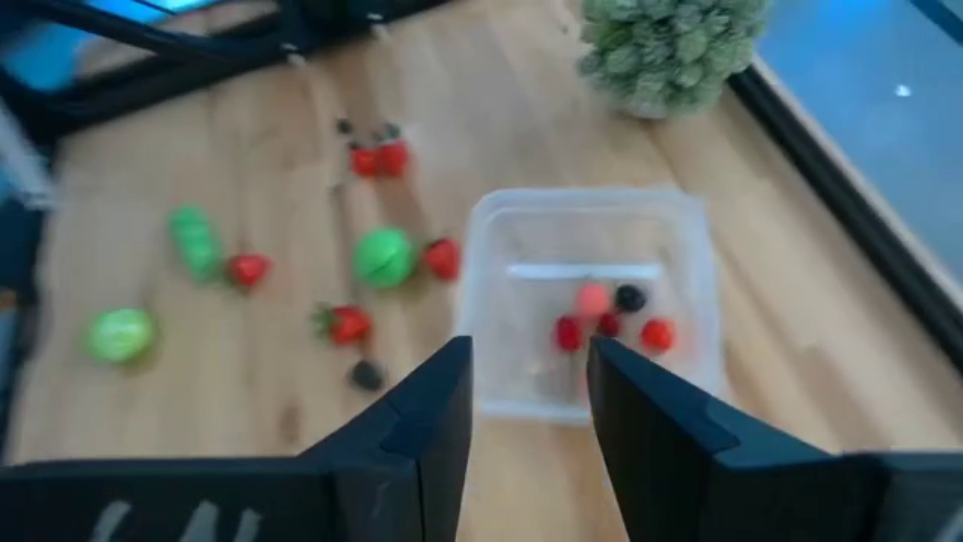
Is the strip of image to the left of the red cherry at pixel 656,333 wider than the strip to its right?
Options: no | yes
yes
Going straight to the strawberry at pixel 443,255 from the pink ball, does the wrist move toward the image's left or right side?
Options: left | right
left
Suppose the strawberry at pixel 443,255 is dragged straight away from the dark berry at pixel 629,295. Which way does it move in the camera's view, right or left?
Options: left | right
left
After spinning the image half a turn, is the dark berry on the left-hand side?
Options: yes | no
yes
Would shifting the gripper to the left, as the camera sees it, shrink its sideways misalignment with the pink ball?
Options: no | yes
no
